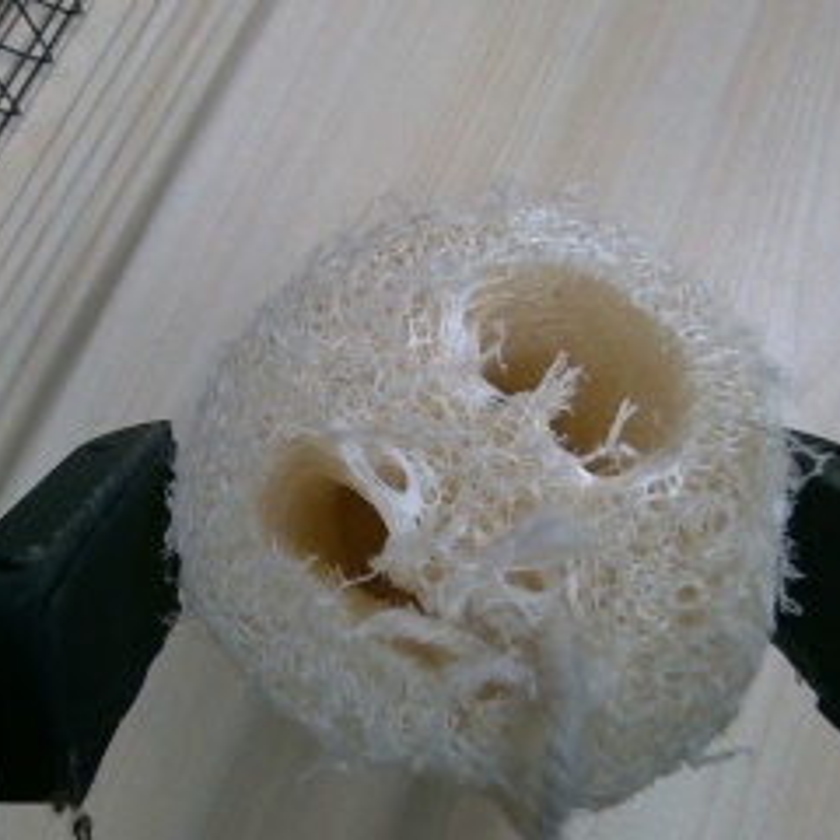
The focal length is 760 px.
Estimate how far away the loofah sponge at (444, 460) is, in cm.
7.2
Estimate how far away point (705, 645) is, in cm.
6.5
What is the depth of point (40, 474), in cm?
15.0
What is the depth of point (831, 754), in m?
0.14
